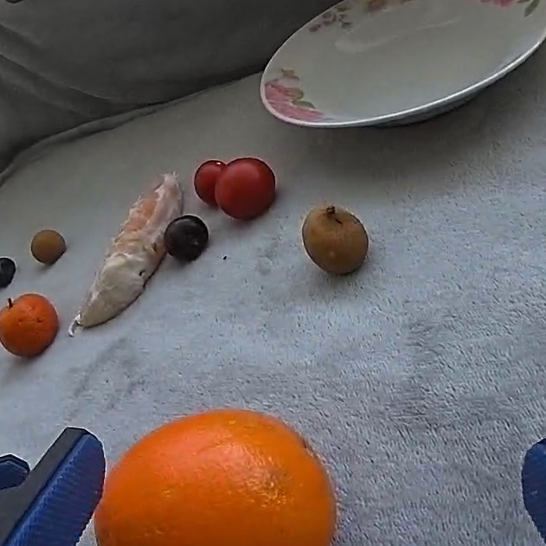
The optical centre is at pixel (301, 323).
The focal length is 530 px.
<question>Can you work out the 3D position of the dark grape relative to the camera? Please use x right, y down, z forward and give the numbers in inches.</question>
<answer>-9.6, -0.6, 15.0</answer>
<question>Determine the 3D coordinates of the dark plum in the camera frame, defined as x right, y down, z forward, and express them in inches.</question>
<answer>-2.5, -1.1, 11.0</answer>
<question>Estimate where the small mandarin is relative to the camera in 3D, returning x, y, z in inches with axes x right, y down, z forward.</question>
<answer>-6.5, 0.8, 11.3</answer>
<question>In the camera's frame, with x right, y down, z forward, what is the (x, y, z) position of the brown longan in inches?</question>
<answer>0.5, -0.8, 8.5</answer>
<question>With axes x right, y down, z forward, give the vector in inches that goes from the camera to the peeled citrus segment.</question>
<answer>-3.7, -0.8, 11.1</answer>
